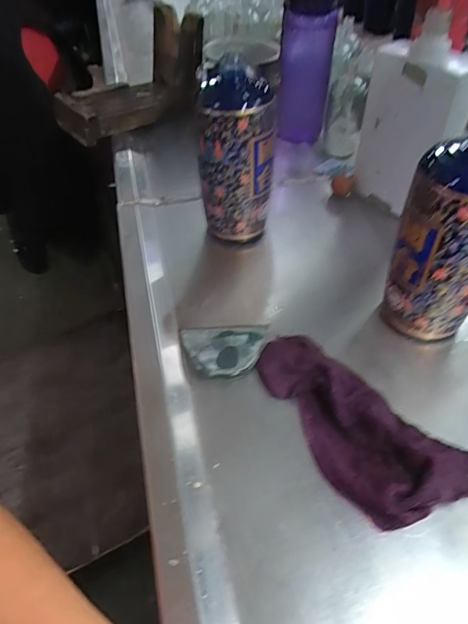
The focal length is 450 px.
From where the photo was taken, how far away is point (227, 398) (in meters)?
0.39

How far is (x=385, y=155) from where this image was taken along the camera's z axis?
1.788 feet

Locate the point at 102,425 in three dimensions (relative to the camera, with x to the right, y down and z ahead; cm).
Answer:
(-30.2, 25.9, 103.2)

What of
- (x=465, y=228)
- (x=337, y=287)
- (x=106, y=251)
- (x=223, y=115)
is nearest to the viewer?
(x=465, y=228)

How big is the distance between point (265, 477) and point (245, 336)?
0.441ft

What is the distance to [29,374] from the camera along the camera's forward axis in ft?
3.69

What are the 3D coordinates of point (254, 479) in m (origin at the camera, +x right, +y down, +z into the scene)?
(0.016, 0.125, 0.336)

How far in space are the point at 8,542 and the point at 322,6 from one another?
2.443 feet

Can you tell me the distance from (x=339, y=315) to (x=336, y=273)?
72 millimetres

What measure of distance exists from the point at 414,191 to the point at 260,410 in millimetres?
218

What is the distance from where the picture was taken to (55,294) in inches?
55.10

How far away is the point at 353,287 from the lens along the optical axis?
0.67 meters

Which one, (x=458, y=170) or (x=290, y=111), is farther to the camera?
(x=290, y=111)

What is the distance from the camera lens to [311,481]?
1.094 feet

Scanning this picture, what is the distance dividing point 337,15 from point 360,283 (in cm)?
37.6

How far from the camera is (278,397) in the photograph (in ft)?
1.25

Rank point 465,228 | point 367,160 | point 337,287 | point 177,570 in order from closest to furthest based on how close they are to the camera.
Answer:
point 177,570, point 465,228, point 367,160, point 337,287

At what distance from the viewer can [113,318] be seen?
1209mm

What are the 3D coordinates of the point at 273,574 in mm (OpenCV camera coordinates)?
(26, 169, 291)

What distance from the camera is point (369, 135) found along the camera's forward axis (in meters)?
0.56

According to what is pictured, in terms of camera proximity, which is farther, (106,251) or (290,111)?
(106,251)

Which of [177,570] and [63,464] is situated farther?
[63,464]

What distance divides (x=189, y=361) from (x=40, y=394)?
81.5 centimetres
